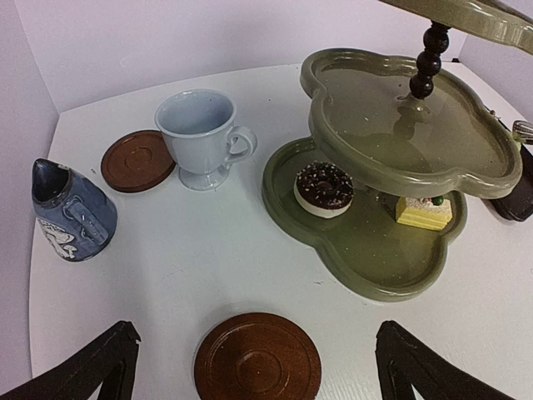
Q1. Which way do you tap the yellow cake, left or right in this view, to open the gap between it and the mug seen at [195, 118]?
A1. right

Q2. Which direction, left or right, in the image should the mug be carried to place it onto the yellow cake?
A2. right

